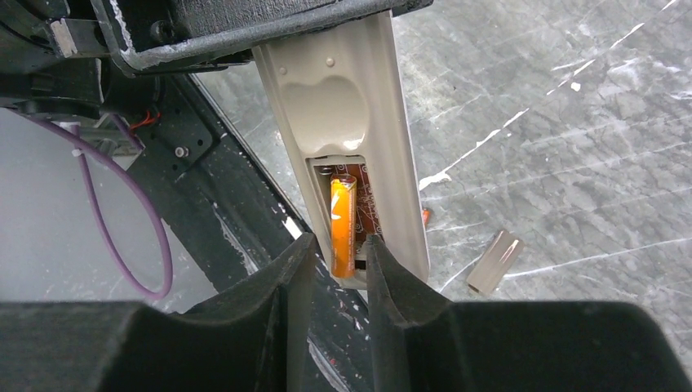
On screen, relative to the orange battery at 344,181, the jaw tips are lower.
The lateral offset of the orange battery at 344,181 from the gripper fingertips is 3mm to the right.
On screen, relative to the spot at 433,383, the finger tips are higher.
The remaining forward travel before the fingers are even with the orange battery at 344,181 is 10mm.
